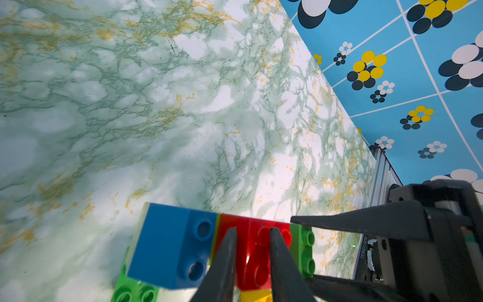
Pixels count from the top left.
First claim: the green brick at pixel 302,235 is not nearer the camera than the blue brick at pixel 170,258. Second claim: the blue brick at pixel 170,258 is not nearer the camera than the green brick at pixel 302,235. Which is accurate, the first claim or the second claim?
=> the first claim
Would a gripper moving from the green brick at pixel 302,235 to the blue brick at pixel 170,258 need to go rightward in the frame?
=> no
